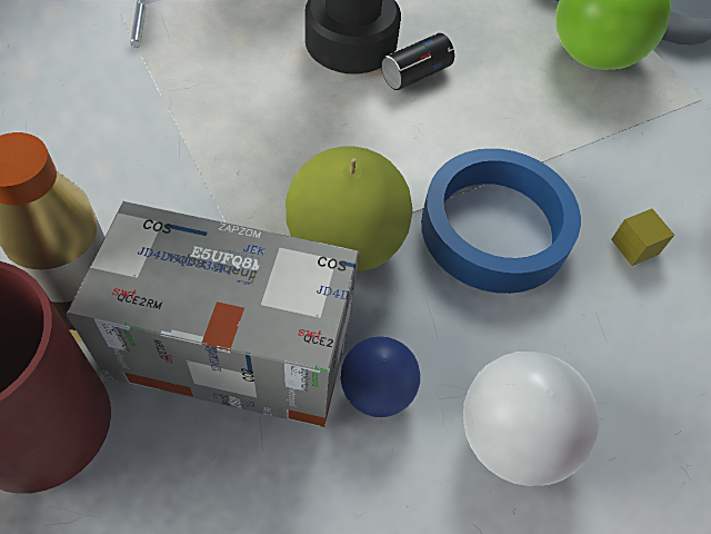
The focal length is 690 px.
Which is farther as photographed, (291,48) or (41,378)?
(291,48)

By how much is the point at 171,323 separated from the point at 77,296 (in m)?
0.047

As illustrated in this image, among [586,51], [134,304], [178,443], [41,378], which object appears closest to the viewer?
[41,378]

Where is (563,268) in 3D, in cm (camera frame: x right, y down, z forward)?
(13.3, 0.1, 44.0)

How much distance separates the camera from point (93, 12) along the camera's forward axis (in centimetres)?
54.0

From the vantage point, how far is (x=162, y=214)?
1.150ft

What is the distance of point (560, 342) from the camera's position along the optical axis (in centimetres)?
41.2

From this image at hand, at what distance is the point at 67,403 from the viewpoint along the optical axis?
12.16 inches

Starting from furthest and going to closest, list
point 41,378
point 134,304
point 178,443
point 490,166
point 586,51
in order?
point 586,51 > point 490,166 > point 178,443 > point 134,304 > point 41,378

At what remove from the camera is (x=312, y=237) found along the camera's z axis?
38.3 cm

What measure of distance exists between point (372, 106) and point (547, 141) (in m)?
0.129

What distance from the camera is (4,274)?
301 mm

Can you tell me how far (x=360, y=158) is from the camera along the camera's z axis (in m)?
0.388

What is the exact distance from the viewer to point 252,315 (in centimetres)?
32.3

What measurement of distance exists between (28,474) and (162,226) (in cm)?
13.3

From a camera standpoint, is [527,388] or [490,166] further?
[490,166]

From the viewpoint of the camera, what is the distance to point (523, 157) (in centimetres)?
45.5

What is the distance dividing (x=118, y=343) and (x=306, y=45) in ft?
0.959

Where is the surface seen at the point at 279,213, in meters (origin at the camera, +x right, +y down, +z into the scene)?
(-0.050, -0.035, 0.448)

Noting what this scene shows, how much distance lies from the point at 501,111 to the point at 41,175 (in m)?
0.334

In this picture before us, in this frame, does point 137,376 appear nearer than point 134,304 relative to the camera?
No

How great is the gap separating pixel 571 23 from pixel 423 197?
0.177 metres

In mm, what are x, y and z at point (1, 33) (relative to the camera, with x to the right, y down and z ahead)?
(-268, -176, 521)
